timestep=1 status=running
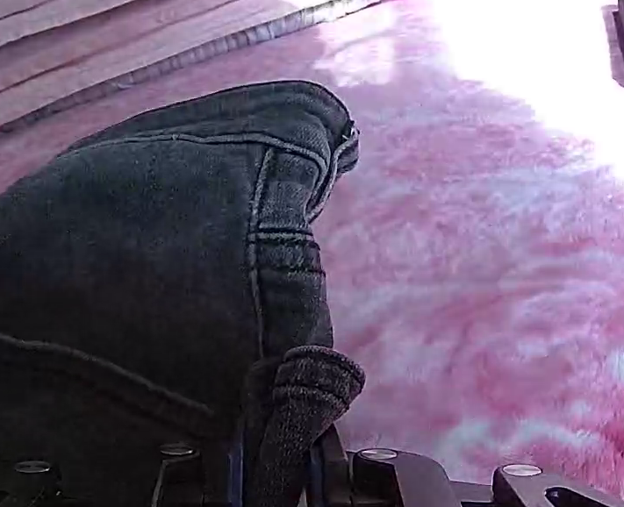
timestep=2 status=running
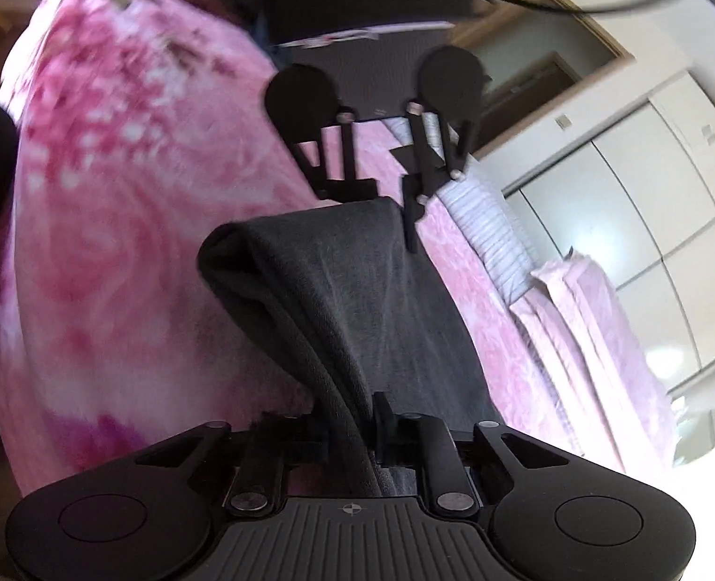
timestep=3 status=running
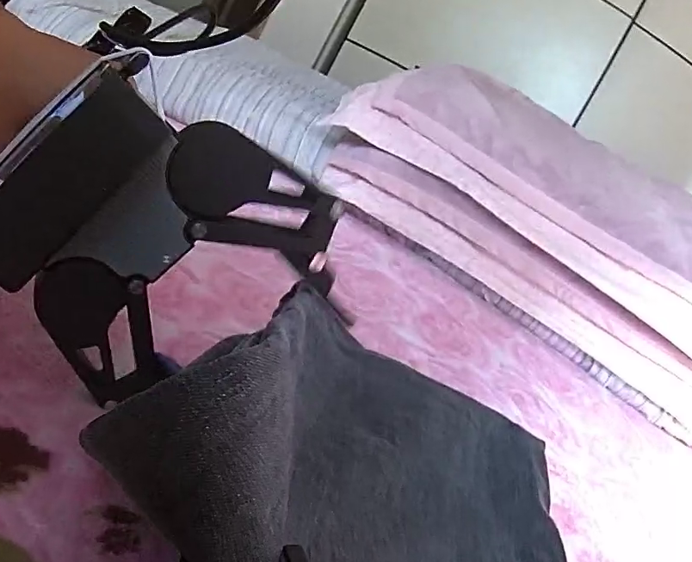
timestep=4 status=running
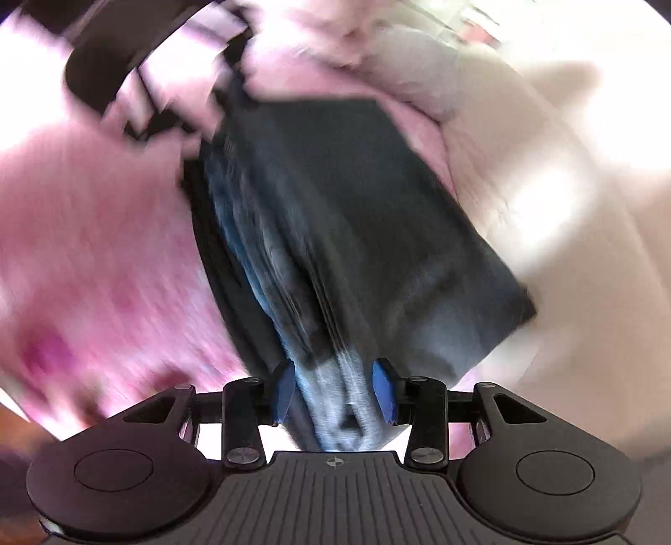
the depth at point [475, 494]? 1.7 inches
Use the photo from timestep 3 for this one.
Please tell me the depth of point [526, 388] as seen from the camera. 24.5 inches
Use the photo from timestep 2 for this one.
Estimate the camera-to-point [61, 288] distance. 4.1 inches
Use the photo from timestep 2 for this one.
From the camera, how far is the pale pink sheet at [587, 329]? 28.6 inches
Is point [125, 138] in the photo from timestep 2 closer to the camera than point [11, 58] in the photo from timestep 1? yes
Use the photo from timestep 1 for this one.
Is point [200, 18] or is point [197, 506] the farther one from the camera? point [200, 18]
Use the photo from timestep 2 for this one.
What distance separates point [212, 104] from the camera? 10.0 inches
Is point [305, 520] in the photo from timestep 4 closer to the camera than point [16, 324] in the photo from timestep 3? yes
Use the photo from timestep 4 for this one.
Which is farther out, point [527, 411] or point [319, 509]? point [527, 411]
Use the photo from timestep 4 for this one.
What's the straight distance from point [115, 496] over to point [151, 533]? 0.5 inches
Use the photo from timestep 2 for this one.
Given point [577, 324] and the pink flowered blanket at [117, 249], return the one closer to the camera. the pink flowered blanket at [117, 249]
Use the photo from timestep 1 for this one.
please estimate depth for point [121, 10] 31.7 inches
